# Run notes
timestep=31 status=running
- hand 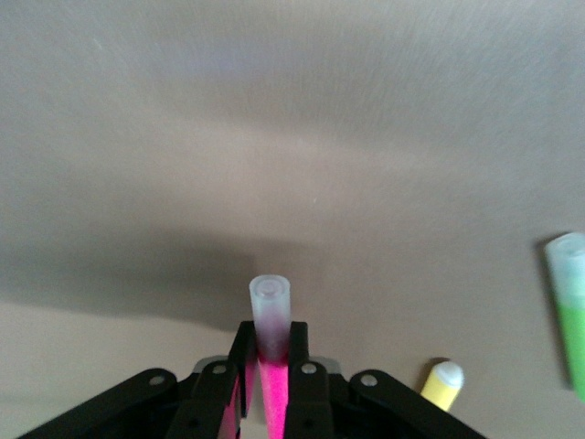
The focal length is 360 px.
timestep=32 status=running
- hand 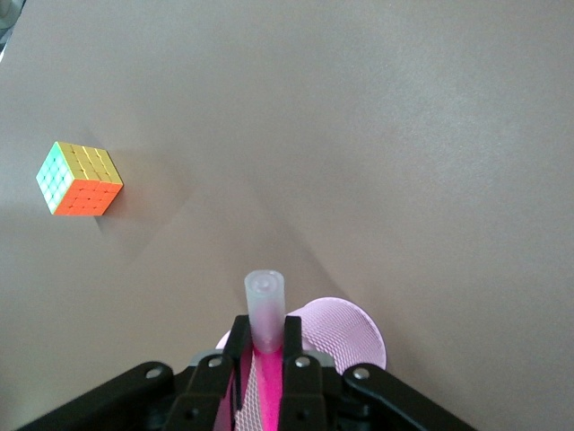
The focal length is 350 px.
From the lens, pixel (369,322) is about 0.258 m away.
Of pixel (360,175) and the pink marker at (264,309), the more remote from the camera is pixel (360,175).
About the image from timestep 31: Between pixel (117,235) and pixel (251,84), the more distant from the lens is pixel (117,235).
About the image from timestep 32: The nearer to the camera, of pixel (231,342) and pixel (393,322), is pixel (231,342).
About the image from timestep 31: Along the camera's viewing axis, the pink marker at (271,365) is 0.149 m out.
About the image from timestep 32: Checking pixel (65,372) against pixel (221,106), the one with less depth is pixel (221,106).
